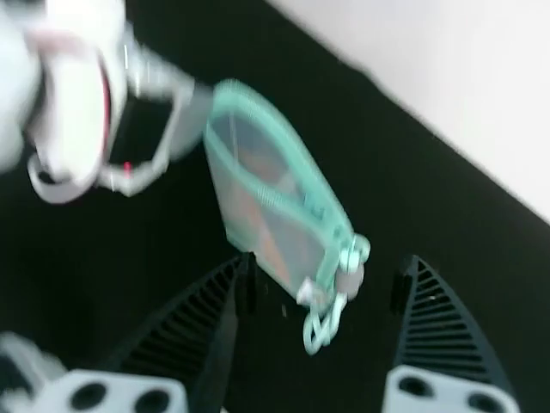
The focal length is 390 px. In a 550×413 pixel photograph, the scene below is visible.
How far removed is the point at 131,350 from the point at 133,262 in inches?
13.72

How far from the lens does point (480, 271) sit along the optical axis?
447 mm

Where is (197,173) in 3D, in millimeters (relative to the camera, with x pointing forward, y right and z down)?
(481, -90, -33)

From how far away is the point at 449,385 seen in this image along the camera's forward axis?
0.074 meters

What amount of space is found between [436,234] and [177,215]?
30.6 centimetres

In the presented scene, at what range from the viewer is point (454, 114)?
511mm

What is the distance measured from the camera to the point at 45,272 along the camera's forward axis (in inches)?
15.78

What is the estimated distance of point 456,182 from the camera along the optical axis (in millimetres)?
511

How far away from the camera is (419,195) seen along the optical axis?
49.7cm

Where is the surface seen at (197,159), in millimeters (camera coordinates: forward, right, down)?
(492, -92, -51)

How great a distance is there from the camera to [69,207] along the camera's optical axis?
1.445ft

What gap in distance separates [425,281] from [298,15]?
595 millimetres

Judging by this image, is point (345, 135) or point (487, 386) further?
point (345, 135)

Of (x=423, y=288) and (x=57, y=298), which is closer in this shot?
(x=423, y=288)

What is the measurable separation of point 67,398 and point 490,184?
0.553 m

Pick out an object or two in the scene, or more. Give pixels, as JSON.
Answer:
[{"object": "slider", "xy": [348, 258]}]

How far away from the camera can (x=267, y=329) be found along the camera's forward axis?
1.281 feet
